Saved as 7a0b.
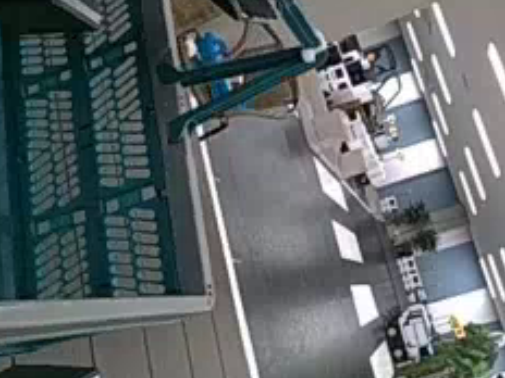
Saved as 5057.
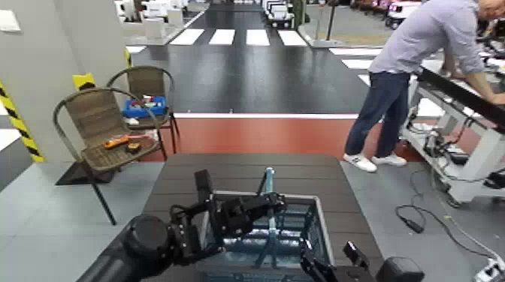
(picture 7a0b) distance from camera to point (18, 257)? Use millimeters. Point (18, 257) appears at a camera distance of 426 millimeters.
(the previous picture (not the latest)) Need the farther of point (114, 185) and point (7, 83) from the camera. Of point (114, 185) and point (7, 83), the more distant from the viewpoint is point (7, 83).
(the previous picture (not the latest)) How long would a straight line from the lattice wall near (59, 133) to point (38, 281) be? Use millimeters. The distance separating the lattice wall near (59, 133) and point (38, 281) is roughly 128 millimeters.
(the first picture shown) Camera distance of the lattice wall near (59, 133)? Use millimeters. Looking through the camera, the lattice wall near (59, 133) is about 443 millimeters away.
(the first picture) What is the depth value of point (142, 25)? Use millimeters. The depth of point (142, 25) is 430 millimeters.
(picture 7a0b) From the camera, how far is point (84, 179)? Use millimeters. The z-distance from the camera to point (84, 179) is 424 millimeters.
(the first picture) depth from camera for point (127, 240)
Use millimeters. The estimated depth of point (127, 240) from the camera is 395 millimeters.
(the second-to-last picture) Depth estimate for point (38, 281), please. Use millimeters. The camera sees point (38, 281) at a depth of 417 millimeters.
